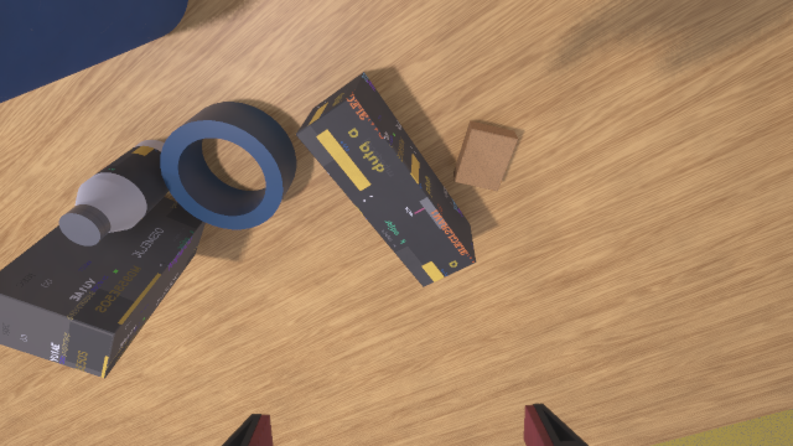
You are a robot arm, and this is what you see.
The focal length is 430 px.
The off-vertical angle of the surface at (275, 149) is 1°.
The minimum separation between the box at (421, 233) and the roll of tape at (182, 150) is 1.4 inches.
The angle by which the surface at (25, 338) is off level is 0°.
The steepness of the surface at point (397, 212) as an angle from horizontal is 0°.
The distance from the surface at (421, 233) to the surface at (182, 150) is 8.4 inches.
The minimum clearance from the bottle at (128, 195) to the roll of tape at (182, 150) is 0.3 inches.
